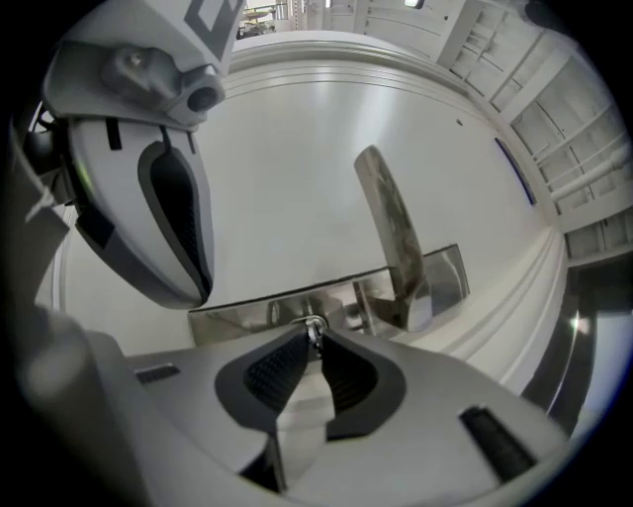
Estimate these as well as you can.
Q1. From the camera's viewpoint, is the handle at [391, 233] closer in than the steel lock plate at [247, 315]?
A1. yes

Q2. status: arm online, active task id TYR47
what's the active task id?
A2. the active task id is TYR47.

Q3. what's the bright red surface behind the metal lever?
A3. the surface behind the lever is white, not red.

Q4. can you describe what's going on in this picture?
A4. a grey robot gripper with black pads is right up against a shiny metal plate on a big white surface that looks like a door. a curved metal lever sticks out from the plate, and another grey robot part hangs in at the left. white beams and panels show up at the upper right.

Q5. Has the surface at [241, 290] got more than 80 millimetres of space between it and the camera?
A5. yes

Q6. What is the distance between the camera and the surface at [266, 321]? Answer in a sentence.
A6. The distance from the camera to the surface at [266, 321] is 124 millimetres.

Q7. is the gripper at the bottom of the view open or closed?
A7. it looks closed, with its fingertips nearly together at a small metal piece.

